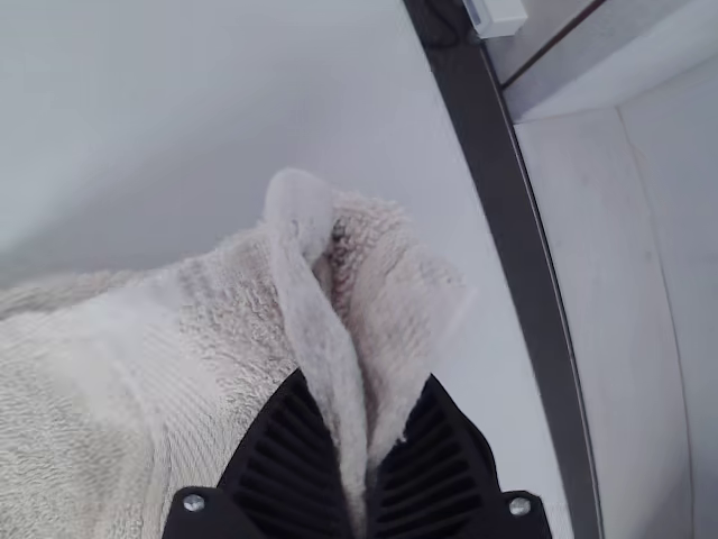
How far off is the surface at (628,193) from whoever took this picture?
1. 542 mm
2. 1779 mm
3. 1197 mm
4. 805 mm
1.
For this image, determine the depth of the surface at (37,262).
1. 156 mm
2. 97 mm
1.
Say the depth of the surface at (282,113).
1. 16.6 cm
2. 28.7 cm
1.
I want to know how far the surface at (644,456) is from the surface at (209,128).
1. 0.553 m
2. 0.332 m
1.
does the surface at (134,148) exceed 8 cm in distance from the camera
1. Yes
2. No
1.
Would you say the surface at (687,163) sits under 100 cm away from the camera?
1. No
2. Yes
2.
